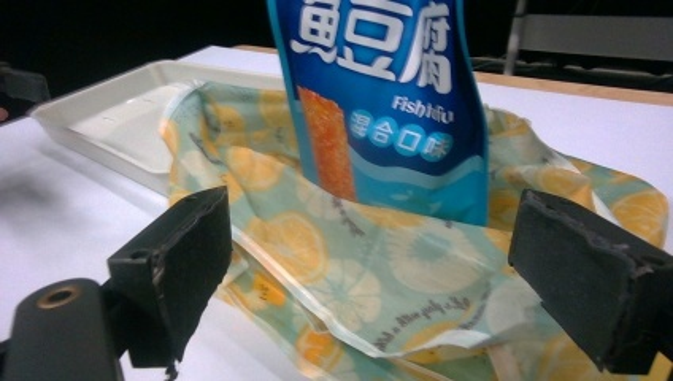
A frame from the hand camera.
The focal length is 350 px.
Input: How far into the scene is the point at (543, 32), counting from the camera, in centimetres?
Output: 148.0 centimetres
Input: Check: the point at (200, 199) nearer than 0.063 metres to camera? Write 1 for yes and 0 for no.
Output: 0
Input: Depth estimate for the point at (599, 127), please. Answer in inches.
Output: 13.1 inches
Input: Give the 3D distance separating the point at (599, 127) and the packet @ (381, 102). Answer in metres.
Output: 0.280 metres
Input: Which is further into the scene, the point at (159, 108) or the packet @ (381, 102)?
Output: the point at (159, 108)
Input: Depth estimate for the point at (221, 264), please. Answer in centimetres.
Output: 8.7 centimetres
